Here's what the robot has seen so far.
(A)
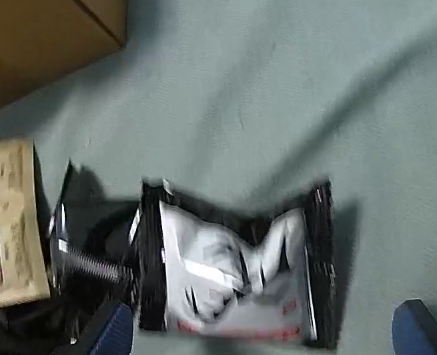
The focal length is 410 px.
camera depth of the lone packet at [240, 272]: 11 centimetres
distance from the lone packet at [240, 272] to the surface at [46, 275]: 9 centimetres
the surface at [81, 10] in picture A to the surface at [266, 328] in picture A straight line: 15 centimetres
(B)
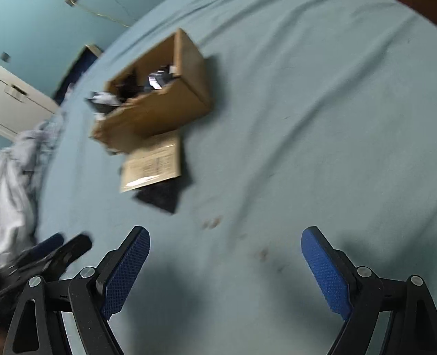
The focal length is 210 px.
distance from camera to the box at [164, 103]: 22 centimetres
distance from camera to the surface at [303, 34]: 23 centimetres
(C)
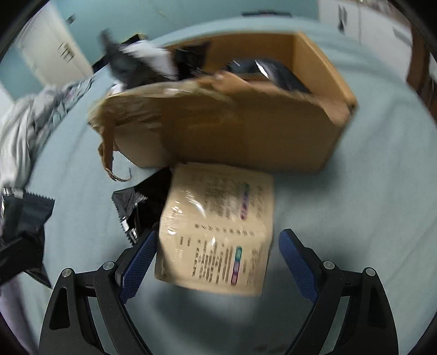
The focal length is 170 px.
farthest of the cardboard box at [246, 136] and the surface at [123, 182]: the surface at [123, 182]
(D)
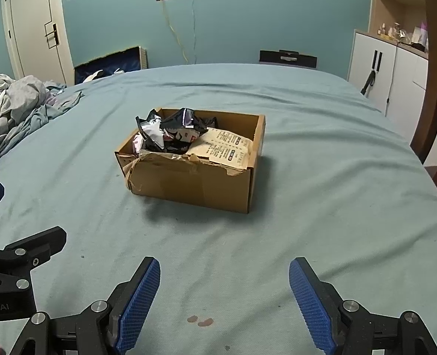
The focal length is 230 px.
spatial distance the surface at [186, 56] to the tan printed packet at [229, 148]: 161 centimetres
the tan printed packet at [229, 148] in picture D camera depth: 27 centimetres
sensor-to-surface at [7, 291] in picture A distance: 15 centimetres
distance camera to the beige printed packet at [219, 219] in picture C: 10 centimetres
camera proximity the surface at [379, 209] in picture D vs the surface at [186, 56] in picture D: the surface at [379, 209] in picture D
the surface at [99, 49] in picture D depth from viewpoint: 154 centimetres
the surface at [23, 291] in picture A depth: 15 centimetres
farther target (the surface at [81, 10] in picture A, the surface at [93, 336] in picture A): the surface at [81, 10] in picture A
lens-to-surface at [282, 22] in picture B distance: 25 centimetres
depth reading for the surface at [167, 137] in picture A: 17 centimetres
